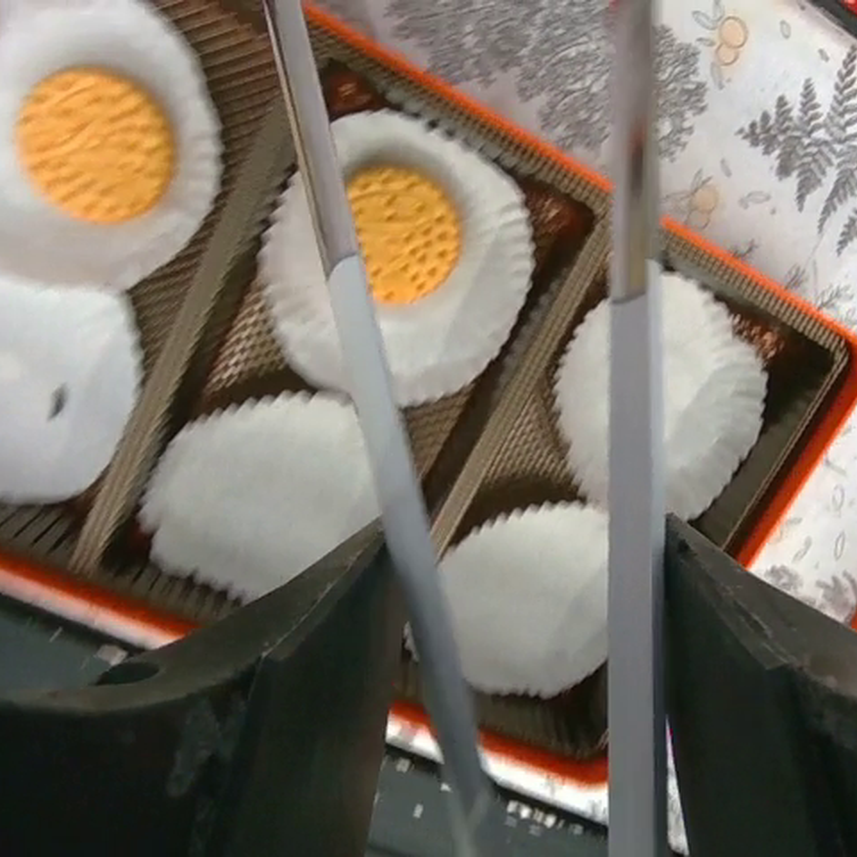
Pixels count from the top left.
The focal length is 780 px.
Compared with panning right, does panning the camera left carry more or less chance of the orange-yellow cookie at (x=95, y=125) blocking the middle of the view?
Options: less | more
Answer: more
Is the orange-yellow cookie closer to the image's right edge than to its left edge?
Options: no | yes
Answer: no
